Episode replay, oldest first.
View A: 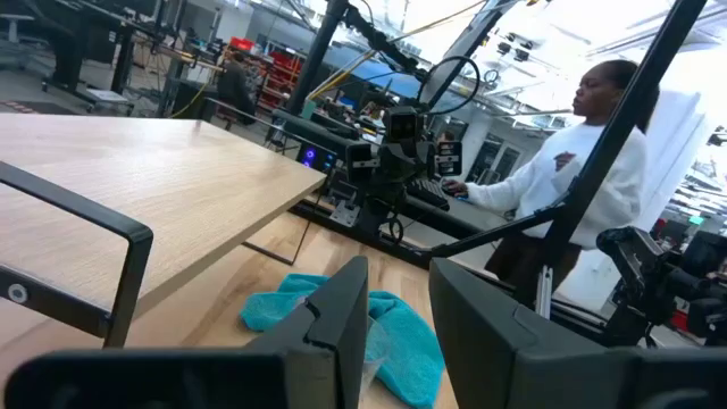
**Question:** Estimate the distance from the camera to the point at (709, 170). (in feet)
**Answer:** 11.0 ft

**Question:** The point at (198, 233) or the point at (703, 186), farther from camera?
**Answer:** The point at (703, 186)

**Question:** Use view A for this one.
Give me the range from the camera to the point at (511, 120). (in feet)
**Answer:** 14.4 ft

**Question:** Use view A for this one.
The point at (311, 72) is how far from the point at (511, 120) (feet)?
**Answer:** 12.2 ft

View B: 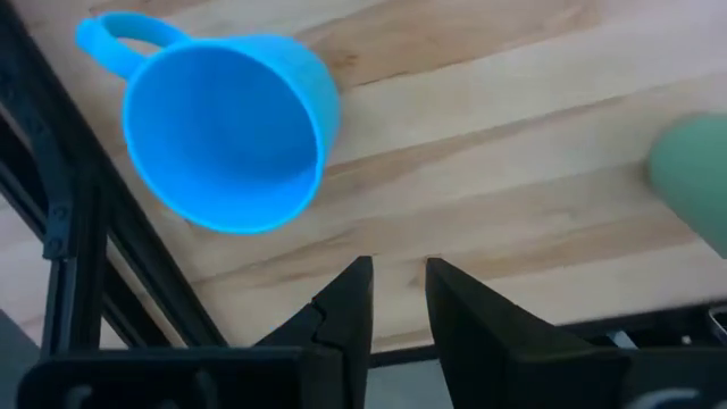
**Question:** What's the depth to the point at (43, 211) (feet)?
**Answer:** 0.9 ft

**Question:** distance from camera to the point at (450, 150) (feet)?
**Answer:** 0.9 ft

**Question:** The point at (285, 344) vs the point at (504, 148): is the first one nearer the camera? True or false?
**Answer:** True

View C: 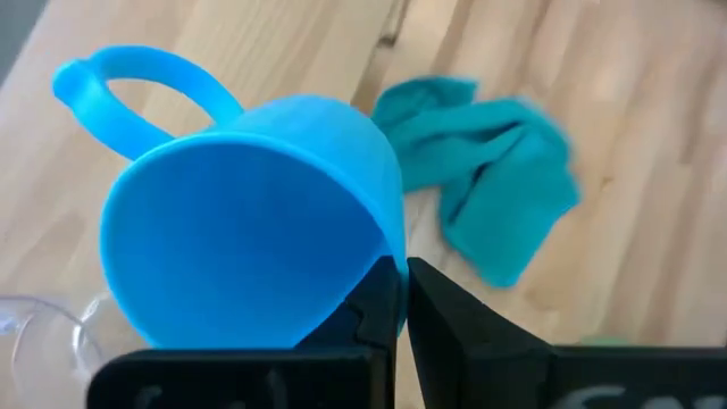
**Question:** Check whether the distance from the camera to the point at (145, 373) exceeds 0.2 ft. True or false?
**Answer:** False

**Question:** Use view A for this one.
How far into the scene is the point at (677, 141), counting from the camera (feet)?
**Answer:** 10.5 ft

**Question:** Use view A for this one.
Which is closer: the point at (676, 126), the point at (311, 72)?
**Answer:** The point at (311, 72)

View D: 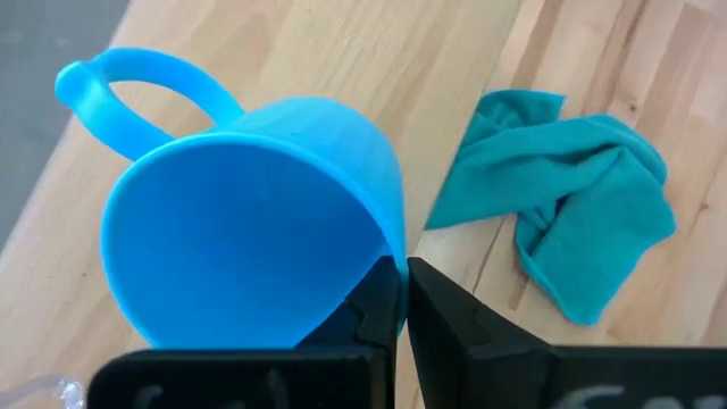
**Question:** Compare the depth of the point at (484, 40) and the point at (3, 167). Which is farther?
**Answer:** The point at (3, 167)

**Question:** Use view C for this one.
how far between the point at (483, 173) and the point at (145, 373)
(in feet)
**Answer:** 1.2 ft

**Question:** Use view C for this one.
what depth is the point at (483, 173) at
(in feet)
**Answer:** 1.2 ft

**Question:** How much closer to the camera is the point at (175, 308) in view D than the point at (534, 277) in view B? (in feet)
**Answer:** 0.7 ft

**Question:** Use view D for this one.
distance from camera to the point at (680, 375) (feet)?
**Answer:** 0.1 ft

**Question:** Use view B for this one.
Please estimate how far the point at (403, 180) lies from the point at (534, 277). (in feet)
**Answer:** 0.5 ft

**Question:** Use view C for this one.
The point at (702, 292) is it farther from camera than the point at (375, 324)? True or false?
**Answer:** True

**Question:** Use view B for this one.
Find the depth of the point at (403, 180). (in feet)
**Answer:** 1.0 ft

